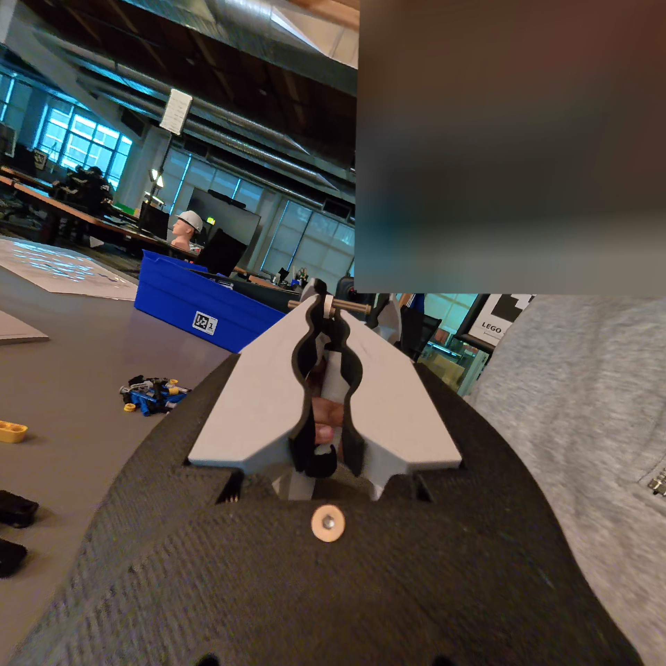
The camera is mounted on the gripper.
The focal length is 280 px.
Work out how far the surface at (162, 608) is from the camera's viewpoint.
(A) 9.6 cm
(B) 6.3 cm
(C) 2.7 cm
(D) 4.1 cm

(D)

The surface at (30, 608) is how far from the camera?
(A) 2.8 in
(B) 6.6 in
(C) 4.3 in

(C)

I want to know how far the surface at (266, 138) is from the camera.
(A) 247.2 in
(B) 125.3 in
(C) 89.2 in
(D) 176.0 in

(D)

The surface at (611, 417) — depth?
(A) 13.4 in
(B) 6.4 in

(B)

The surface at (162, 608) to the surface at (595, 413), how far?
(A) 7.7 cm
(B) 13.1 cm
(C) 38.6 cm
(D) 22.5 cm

(D)

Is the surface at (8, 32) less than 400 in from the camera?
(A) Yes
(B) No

(A)

